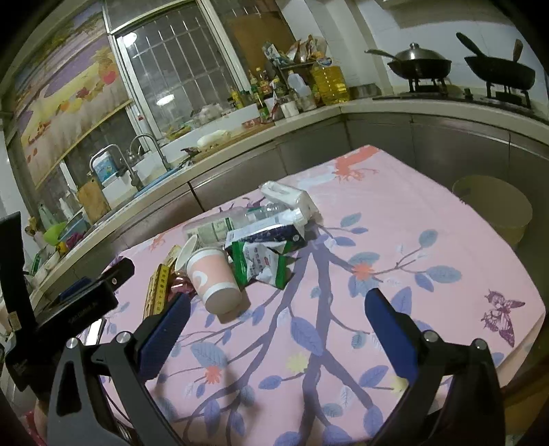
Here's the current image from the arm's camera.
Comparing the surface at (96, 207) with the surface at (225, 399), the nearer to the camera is the surface at (225, 399).
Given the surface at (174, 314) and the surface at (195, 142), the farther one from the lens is the surface at (195, 142).
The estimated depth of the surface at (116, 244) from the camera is 0.692 m.
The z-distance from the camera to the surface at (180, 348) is 0.252 m.
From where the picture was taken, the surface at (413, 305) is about 0.178 m away.
